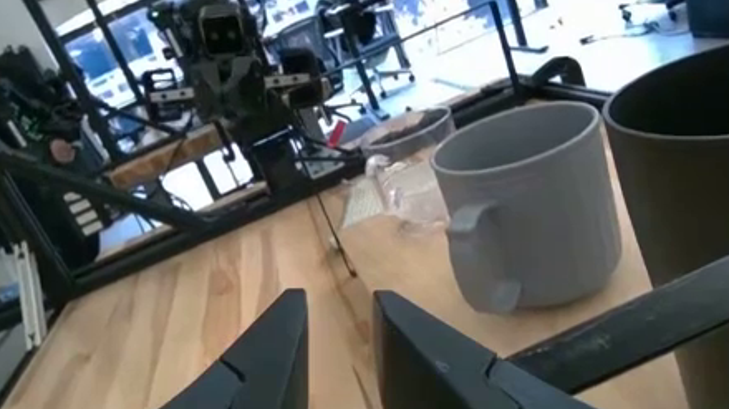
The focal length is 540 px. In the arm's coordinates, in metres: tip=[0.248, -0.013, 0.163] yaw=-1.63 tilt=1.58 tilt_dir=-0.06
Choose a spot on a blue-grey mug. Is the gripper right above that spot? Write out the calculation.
Blue-grey mug: at (527, 207)
Going straight down, the gripper lands: below the picture
Error right in the picture: about 0.084 m
Error up in the picture: about 0.161 m
Picture right, in the arm's axes = (cos(yaw), sin(yaw)) = (cos(-1.63), sin(-1.63)) = (-0.059, -0.998)
Picture up, in the arm's axes = (-sin(yaw), cos(yaw)) = (0.998, -0.059)
Move = error right * picture right + error up * picture up = 0.084 * (-0.059, -0.998) + 0.161 * (0.998, -0.059) = (0.156, -0.093) m
New position = tip + move = (0.248, -0.013) + (0.156, -0.093) = (0.404, -0.106) m
Length of the move = sqrt(0.156^2 + (-0.093)^2) = 0.182 m
Lined up (within 0.02 m)? 0.182 >= 0.02, so no
